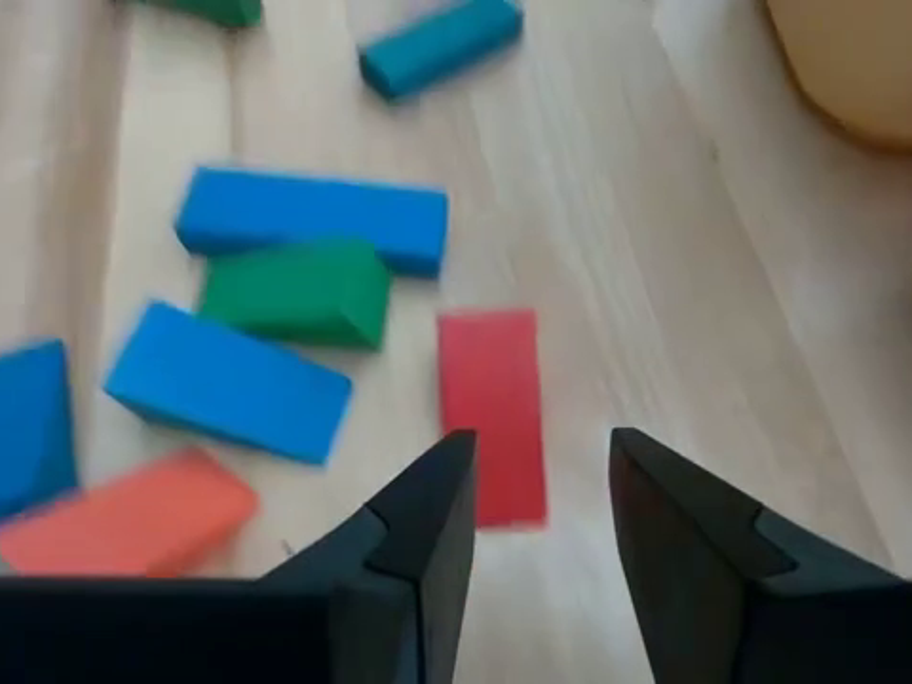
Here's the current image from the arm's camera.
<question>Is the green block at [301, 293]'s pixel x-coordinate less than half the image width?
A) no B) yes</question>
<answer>B</answer>
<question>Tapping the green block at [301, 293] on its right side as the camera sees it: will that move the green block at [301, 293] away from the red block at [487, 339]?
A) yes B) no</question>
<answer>A</answer>
